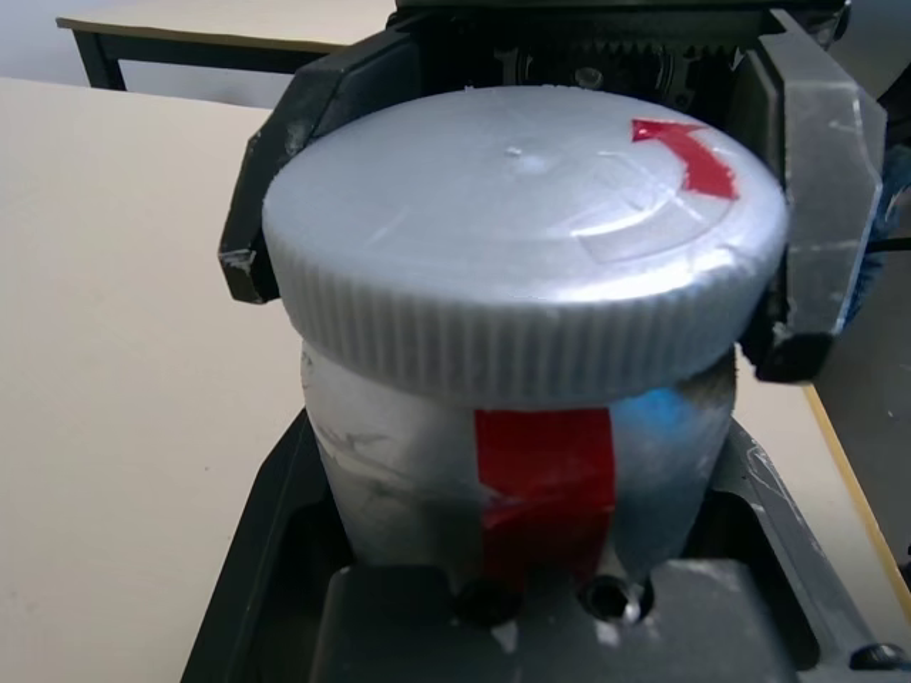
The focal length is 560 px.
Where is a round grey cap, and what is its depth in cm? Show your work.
Location: (491, 248)
Opposite edges: (269, 247), (782, 247)
Size in pixels = 782 − 269 = 513 px
Actual size ≈ 5.5 cm
Depth = focal length × actual size / size in pixels = 560 × 5.5 / 513 = 6.0 cm
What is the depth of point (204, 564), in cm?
19.5
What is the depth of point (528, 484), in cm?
6.1
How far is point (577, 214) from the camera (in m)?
0.060
